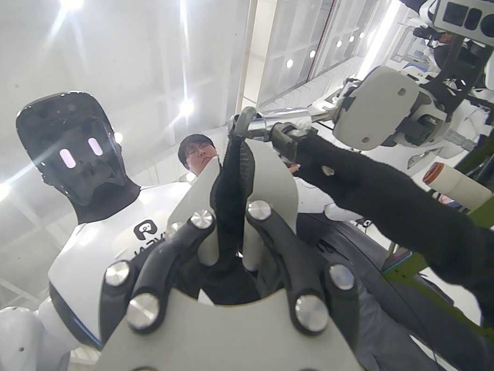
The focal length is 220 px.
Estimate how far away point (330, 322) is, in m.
0.06
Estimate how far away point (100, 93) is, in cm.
374.4
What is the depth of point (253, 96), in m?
5.76
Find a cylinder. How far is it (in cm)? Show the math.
Pixel: (442, 176)
Edge pixels: (450, 197), (463, 174)
Span in pixels = sqrt((463 - 450)**2 + (197 - 174)**2) = 26 px
True span ~ 7.2 cm
Distance = focal length * true span / span in pixels = 220 * 7.2 / 26 = 60.9 cm
